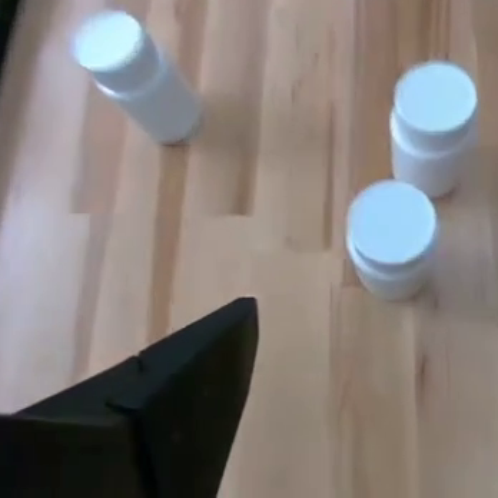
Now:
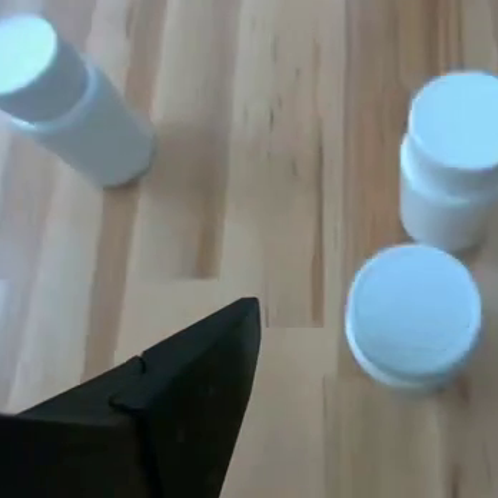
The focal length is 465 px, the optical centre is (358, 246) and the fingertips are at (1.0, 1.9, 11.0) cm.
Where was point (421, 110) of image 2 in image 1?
[404, 91]
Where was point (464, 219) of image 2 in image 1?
[435, 169]
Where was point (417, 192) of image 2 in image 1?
[400, 148]
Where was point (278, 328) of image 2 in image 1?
[297, 253]
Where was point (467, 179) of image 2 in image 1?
[432, 140]
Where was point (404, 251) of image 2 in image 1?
[386, 185]
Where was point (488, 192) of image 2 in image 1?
[450, 150]
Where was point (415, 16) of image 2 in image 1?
[412, 10]
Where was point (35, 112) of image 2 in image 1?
[121, 84]
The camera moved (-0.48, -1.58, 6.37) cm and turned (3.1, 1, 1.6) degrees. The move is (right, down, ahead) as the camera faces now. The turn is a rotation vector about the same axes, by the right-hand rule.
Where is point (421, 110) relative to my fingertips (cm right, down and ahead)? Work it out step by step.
Same point in image 1: (404, 91)
Lens distortion: small
With the camera's turn undone = (404, 91) rotated by (-3.1, -1, -1.6) degrees = (391, 118)
Disparity in x = 391 − 421 = -30 px
Pixels from centre = 391 − 358 = 33 px
Depth = (focal length × move right − pixels from centre × move ahead) ÷ disparity = (465 × (-0.48) − 33 × 6.37) ÷ (-30) = (-223.2 − 210.21) ÷ (-30) = -433.41 ÷ (-30) = 14.4 cm
Right of the camera = (x − centre x) × depth ÷ focal length = (421 − 358) × 14.4 ÷ 465 = 2.0 cm
Down from the camera = (y − centre y) × depth ÷ focal length = (110 − 246) × 14.4 ÷ 465 = -4.2 cm
From the fingertips = (right, down, depth) − fingertips = (2.0, -4.2, 14.4) − (1.0, 1.9, 11.0) = (1.0, -6.1, 3.4) cm
Would the fingertips close on that exact spot? no
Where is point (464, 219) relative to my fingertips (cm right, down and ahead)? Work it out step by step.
Same point in image 1: (435, 169)
Lens distortion: small
With the camera's turn undone = (435, 169) rotated by (-3.1, -1, -1.6) degrees = (424, 193)
Disparity in x = 424 − 464 = -40 px
Pixels from centre = 424 − 358 = 66 px
Depth = (focal length × move right − pixels from centre × move ahead) ÷ disparity = (465 × (-0.48) − 66 × 6.37) ÷ (-40) = (-223.2 − 420.42) ÷ (-40) = -643.62 ÷ (-40) = 16.1 cm
Right of the camera = (x − centre x) × depth ÷ focal length = (464 − 358) × 16.1 ÷ 465 = 3.7 cm
Down from the camera = (y − centre y) × depth ÷ focal length = (219 − 246) × 16.1 ÷ 465 = -0.9 cm
From the fingertips = (right, down, depth) − fingertips = (3.7, -0.9, 16.1) − (1.0, 1.9, 11.0) = (2.7, -2.8, 5.1) cm
Would the fingertips close on that exact spot? no
